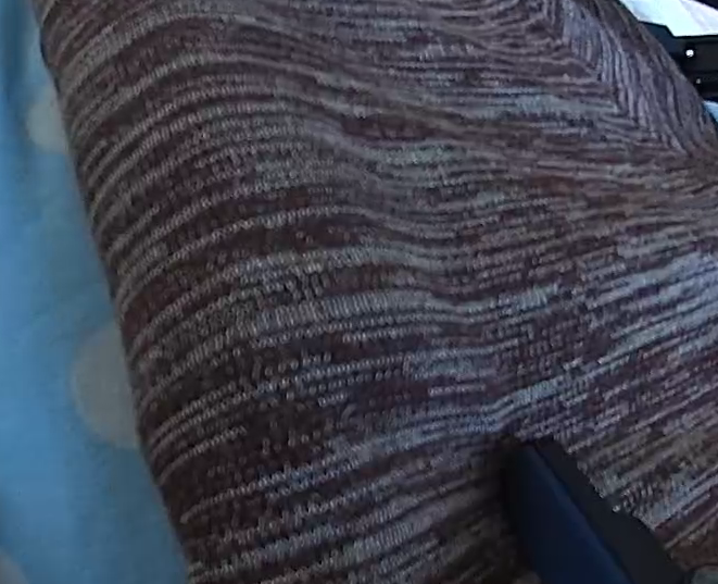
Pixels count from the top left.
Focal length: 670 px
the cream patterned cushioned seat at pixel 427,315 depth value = Not in this picture.
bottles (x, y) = Not in the image.
